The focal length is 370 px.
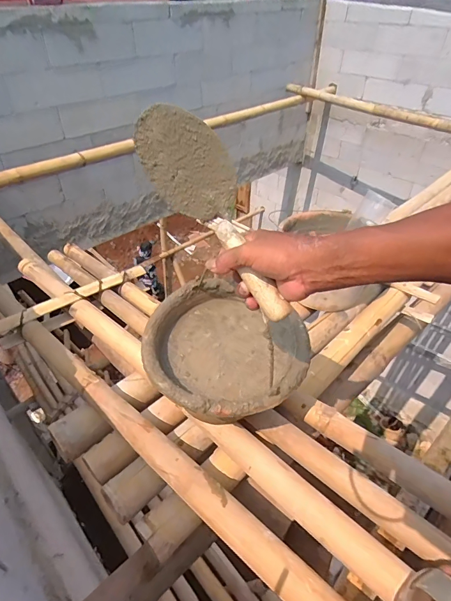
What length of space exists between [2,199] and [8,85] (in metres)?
0.661

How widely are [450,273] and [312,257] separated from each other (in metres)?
0.134

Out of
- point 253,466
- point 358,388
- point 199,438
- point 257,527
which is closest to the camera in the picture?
point 257,527

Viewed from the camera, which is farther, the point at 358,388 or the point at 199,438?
the point at 358,388

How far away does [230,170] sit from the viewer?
0.440m

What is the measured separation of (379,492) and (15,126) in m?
2.559

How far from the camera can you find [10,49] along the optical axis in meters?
1.912

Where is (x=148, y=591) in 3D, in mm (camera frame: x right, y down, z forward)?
(-134, 506, 642)

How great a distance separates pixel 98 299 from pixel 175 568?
0.629 meters

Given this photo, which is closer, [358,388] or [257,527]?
[257,527]

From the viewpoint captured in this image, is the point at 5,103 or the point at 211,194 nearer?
the point at 211,194

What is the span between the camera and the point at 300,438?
63.5 cm

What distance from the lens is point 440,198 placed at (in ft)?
5.493

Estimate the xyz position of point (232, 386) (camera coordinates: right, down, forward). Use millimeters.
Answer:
(11, 131, 563)

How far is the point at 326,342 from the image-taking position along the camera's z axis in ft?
3.176

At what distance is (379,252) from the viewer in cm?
35.0

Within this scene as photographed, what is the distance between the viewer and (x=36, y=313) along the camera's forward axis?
893 millimetres

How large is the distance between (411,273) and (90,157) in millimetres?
2566

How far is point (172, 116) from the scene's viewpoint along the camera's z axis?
0.409 metres

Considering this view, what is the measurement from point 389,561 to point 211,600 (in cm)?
188.7

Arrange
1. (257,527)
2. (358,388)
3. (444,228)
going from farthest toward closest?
(358,388), (257,527), (444,228)

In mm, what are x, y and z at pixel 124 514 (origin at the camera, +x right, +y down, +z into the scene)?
(-168, 358, 615)

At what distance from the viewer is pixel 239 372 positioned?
0.577m
